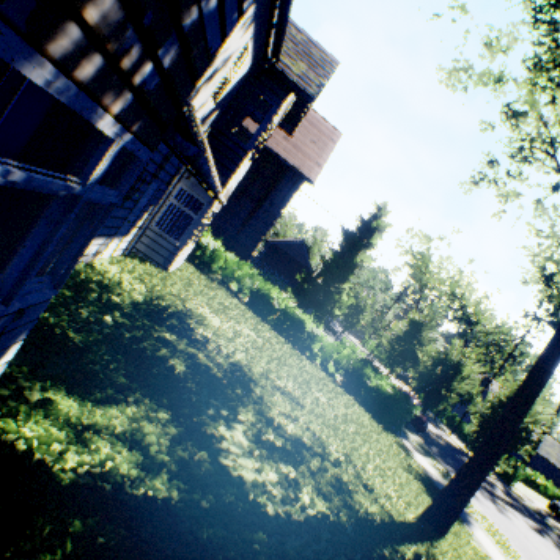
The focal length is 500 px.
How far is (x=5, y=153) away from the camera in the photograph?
3676mm

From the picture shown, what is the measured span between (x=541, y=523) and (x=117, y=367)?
33.1 m

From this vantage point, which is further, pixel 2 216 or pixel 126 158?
pixel 126 158

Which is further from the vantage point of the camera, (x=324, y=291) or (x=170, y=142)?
(x=324, y=291)

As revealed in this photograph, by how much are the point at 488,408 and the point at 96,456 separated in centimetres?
2050

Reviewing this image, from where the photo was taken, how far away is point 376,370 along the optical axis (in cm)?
3281

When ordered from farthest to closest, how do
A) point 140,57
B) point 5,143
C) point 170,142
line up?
point 170,142 > point 5,143 > point 140,57

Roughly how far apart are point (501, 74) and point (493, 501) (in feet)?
71.3

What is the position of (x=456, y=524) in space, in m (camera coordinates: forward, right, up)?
(15.77, 6.04, -8.37)

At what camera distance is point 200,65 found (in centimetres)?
455

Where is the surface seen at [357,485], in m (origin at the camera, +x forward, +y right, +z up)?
(10.12, 1.66, -4.37)

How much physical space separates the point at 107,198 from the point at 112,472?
2461mm

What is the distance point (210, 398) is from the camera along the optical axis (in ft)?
28.2

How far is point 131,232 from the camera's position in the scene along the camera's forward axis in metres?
13.7

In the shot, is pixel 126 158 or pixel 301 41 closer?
pixel 126 158

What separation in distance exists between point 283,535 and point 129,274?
8584 millimetres

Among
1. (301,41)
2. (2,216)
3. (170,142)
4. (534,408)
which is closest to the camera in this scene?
(2,216)

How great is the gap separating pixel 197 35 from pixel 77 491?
12.0 ft

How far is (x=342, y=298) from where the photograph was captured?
51.0 metres

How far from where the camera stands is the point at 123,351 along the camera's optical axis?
766 cm

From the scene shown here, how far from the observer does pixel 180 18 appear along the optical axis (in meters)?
3.43

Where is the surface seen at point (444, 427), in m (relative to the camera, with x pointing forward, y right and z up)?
(46.61, 16.19, -14.52)

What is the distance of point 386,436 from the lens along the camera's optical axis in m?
21.5
